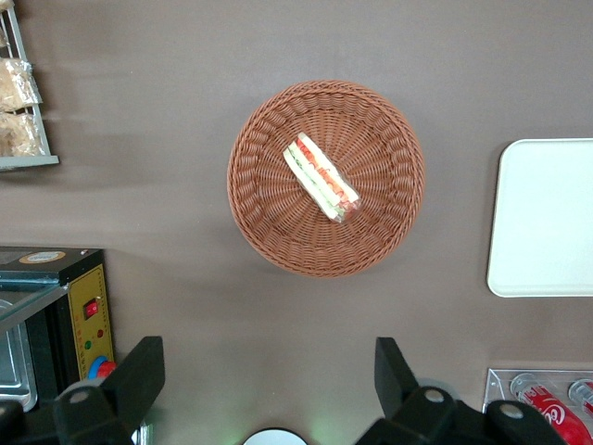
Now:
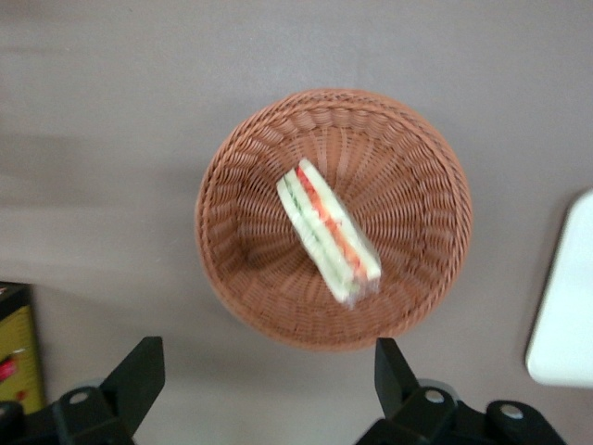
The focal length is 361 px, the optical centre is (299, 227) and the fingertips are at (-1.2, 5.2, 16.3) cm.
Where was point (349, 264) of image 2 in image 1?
[336, 194]
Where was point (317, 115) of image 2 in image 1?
[307, 100]
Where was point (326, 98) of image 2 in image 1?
[312, 87]
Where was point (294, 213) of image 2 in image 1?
[296, 169]
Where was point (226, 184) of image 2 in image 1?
[247, 155]
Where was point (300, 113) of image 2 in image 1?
[296, 99]
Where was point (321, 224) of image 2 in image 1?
[315, 172]
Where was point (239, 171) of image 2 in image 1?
[256, 146]
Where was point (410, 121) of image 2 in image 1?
[371, 98]
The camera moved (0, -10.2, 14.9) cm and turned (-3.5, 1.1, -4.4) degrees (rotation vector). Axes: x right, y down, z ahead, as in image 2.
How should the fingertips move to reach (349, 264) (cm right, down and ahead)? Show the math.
Match in image 1: (336, 194)
Lens distortion: small
Without the rotation = (336, 194) rotated by (3.5, -1.1, 4.4) degrees = (333, 174)
Disparity in y = 174 − 264 = -90 px
Pixels from centre = 174 − 227 = -53 px
Depth = (focal length × move down − pixels from centre × move ahead) / disparity = (361 × (-10.2) − (-53) × 14.9) / (-90) = (-3682.2 − (-789.7)) / (-90) = -2892.5 / (-90) = 32.1 cm
Right of the camera = (x − centre x) × depth / focal length = (349 − 299) × 32.1 / 361 = 4.4 cm
Down from the camera = (y − centre y) × depth / focal length = (264 − 227) × 32.1 / 361 = 3.3 cm
Offset = (right, down, depth) − fingertips = (4.4, 3.3, 32.1) − (-1.2, 5.2, 16.3) = (5.6, -1.9, 15.8) cm
Between the fingers? no
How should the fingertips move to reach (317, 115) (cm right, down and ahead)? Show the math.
Match in image 1: (307, 100)
Lens distortion: small
Without the rotation = (307, 100) rotated by (3.5, -1.1, 4.4) degrees = (311, 75)
Disparity in y = 75 − 115 = -40 px
Pixels from centre = 75 − 227 = -152 px
Depth = (focal length × move down − pixels from centre × move ahead) / disparity = (361 × (-10.2) − (-152) × 14.9) / (-40) = (-3682.2 − (-2264.8)) / (-40) = -1417.4 / (-40) = 35.4 cm
Right of the camera = (x − centre x) × depth / focal length = (317 − 299) × 35.4 / 361 = 1.8 cm
Down from the camera = (y − centre y) × depth / focal length = (115 − 227) × 35.4 / 361 = -11.0 cm
Offset = (right, down, depth) − fingertips = (1.8, -11.0, 35.4) − (-1.2, 5.2, 16.3) = (3.0, -16.2, 19.1) cm
Between the fingers? no
